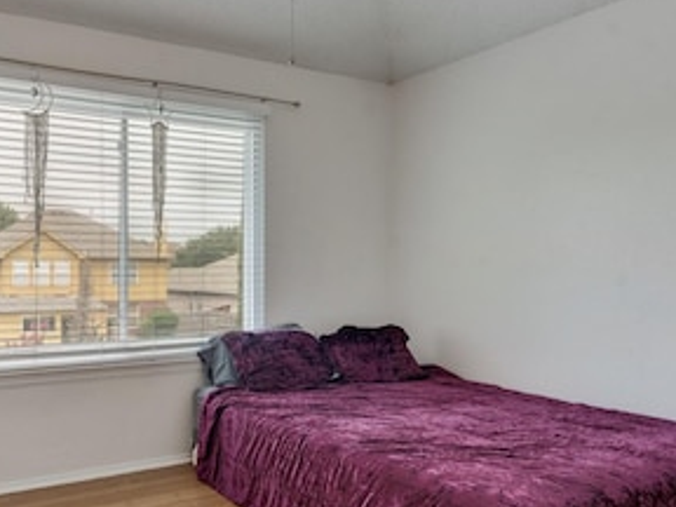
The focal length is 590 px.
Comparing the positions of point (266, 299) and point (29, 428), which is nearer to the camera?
point (29, 428)

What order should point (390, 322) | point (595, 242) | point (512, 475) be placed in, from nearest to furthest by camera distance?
1. point (512, 475)
2. point (595, 242)
3. point (390, 322)

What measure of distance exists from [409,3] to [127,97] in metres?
1.70

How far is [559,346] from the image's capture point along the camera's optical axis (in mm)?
3667

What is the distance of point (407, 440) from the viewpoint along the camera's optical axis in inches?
102

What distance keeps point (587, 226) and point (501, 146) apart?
745 mm

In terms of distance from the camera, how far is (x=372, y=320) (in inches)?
176

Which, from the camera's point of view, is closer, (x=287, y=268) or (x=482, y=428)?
(x=482, y=428)

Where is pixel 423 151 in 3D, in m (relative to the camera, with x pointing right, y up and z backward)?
(0.53, 0.70, -4.46)

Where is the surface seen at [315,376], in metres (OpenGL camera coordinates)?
(-0.17, -0.74, -3.58)

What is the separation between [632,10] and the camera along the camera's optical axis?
345 cm

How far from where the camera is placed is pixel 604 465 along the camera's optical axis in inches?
94.1

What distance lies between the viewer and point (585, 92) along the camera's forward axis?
3637 mm

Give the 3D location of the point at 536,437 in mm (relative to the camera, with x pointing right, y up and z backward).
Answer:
(785, -787, -2745)

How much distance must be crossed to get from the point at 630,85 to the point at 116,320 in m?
2.96

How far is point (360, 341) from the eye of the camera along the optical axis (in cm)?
395

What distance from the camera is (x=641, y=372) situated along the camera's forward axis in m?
3.34

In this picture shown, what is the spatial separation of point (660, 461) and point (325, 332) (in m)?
2.13

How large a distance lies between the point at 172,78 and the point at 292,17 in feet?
2.53

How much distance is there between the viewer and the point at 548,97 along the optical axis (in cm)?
380

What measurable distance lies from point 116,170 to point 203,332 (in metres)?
1.14

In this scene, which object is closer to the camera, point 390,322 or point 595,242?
point 595,242

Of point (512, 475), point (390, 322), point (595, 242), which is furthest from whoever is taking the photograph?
point (390, 322)
